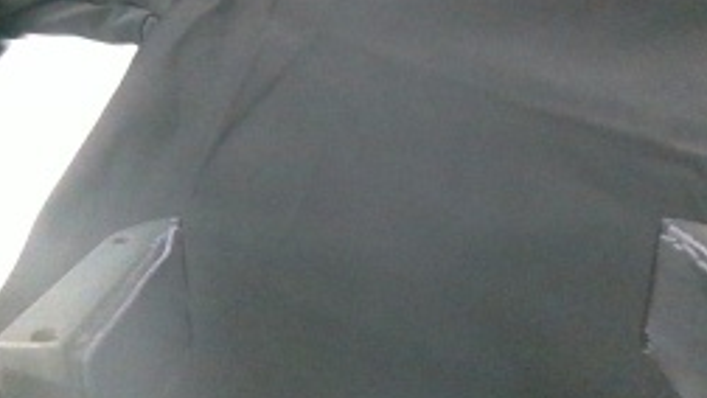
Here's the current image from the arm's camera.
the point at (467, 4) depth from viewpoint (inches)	8.4
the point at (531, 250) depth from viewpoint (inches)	6.0
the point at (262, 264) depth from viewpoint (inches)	6.4
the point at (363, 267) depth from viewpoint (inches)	6.2
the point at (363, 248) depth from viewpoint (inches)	6.3
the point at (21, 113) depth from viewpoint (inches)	8.5
